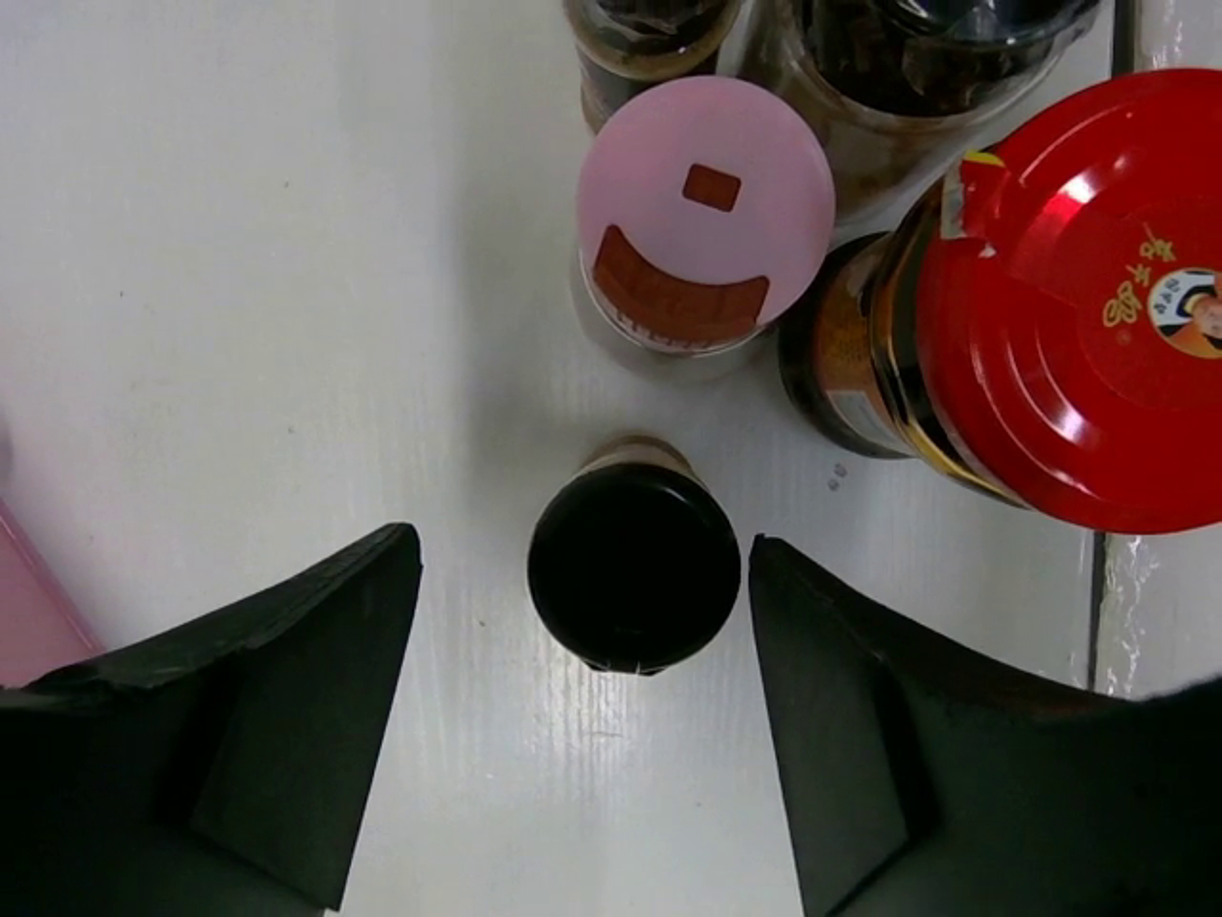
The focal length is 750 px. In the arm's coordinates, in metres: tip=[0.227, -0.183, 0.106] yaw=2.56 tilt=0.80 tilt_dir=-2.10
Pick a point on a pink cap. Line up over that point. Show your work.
Pink cap: at (707, 214)
Where the gripper would land: (580, 549)
Gap right in the image ≈ 0.024 m
Gap up in the image ≈ 0.062 m
Image right, in the arm's axes = (cos(yaw), sin(yaw)) = (cos(2.56), sin(2.56)) = (-0.836, 0.549)
Image up, in the arm's axes = (-sin(yaw), cos(yaw)) = (-0.549, -0.836)
Move = gap right * image right + gap up * image up = 0.024 * (-0.836, 0.549) + 0.062 * (-0.549, -0.836) = (-0.054, -0.039) m
New position = tip + move = (0.227, -0.183) + (-0.054, -0.039) = (0.173, -0.222) m
Distance to move = sqrt((-0.054)^2 + (-0.039)^2) = 0.067 m
Already lined up (within 0.02 m)? 0.067 >= 0.02, so no
